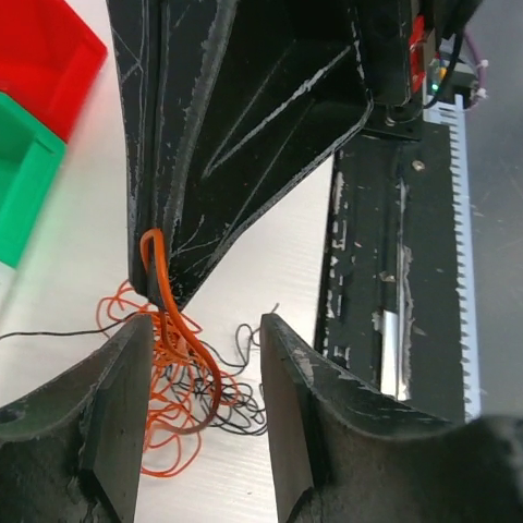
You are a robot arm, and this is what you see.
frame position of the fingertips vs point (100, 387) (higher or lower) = higher
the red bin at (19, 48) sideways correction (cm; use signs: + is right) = -18
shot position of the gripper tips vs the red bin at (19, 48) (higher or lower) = lower
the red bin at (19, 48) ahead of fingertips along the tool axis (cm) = 38
